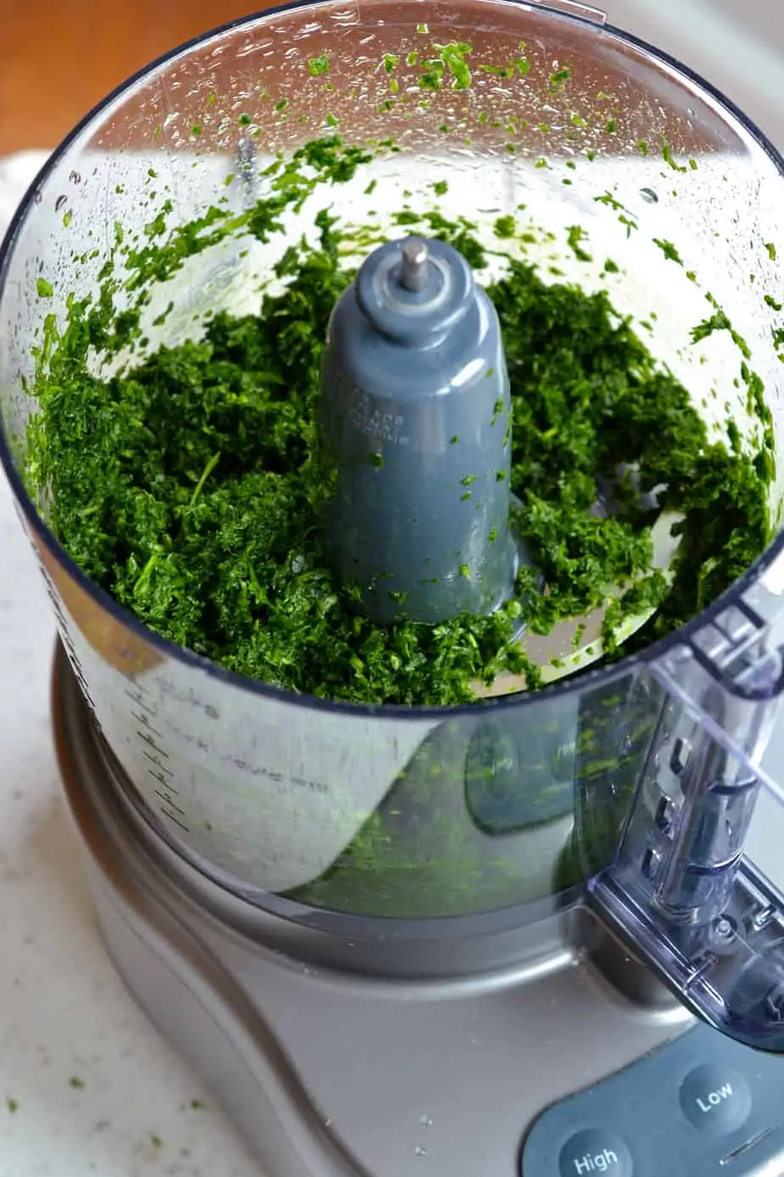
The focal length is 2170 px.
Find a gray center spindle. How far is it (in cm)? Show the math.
Position in the image: (418, 439)
Opposite edges: (408, 238), (426, 619)
Apparent size = sqrt((426 - 408)**2 + (619 - 238)**2) = 381 px
Actual size ~ 9.1 cm
Depth = focal length * actual size / apparent size = 2170 * 9.1 / 381 = 51.8 cm
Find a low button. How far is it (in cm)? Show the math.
Position in the image: (714, 1100)
Opposite edges: (689, 1072), (742, 1125)
Apparent size = sqrt((742 - 689)**2 + (1125 - 1072)**2) = 75 px
Actual size ~ 1.8 cm
Depth = focal length * actual size / apparent size = 2170 * 1.8 / 75 = 52.1 cm
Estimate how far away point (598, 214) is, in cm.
60.7
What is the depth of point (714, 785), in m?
0.48
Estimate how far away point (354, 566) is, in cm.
55.4
